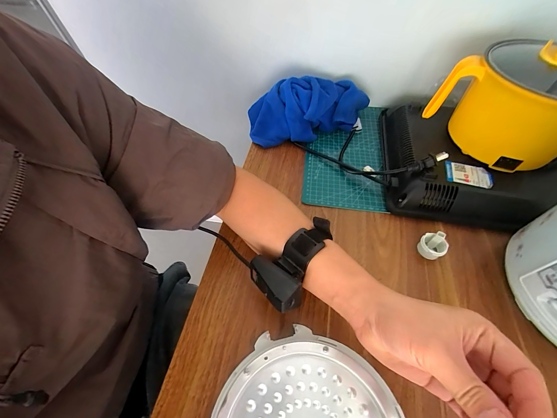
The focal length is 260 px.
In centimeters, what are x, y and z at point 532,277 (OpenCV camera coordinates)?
(29.3, 7.9, 29.8)

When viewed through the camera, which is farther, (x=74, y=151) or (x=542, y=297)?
(x=542, y=297)

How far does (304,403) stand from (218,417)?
0.087 metres

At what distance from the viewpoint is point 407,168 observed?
0.401m

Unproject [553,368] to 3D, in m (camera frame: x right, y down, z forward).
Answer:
(0.317, 0.184, 0.298)

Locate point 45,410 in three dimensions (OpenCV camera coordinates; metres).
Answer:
(-0.216, 0.187, 0.240)

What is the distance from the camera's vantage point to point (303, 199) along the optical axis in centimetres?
43.7

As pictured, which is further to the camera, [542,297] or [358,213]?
[358,213]

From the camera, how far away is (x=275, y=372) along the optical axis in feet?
0.922

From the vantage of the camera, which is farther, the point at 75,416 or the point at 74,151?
the point at 75,416

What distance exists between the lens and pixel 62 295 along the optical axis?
21.8cm

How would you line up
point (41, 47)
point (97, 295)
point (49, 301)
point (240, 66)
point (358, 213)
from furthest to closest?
point (240, 66) > point (358, 213) > point (97, 295) > point (49, 301) > point (41, 47)

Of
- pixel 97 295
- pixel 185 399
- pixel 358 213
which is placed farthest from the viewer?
pixel 358 213

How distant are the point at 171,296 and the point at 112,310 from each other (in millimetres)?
151

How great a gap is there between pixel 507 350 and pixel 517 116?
314 millimetres

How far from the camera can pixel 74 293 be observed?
22.5 centimetres

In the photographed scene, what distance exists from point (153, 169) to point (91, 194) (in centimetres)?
6.1

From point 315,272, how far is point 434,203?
0.846 feet

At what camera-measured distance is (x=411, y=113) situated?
0.504 meters

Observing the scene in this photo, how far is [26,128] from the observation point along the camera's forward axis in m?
0.176

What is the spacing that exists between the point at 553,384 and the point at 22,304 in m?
0.530

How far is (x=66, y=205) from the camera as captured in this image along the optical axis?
193mm

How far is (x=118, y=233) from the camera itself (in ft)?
0.806
